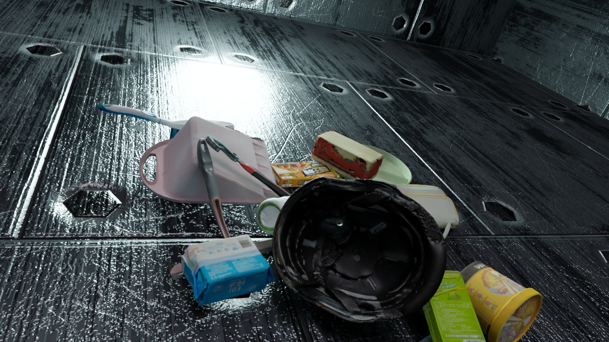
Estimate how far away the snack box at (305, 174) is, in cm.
107.5
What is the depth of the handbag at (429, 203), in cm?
102.4
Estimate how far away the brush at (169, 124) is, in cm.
102.8
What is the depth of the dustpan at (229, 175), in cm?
97.4
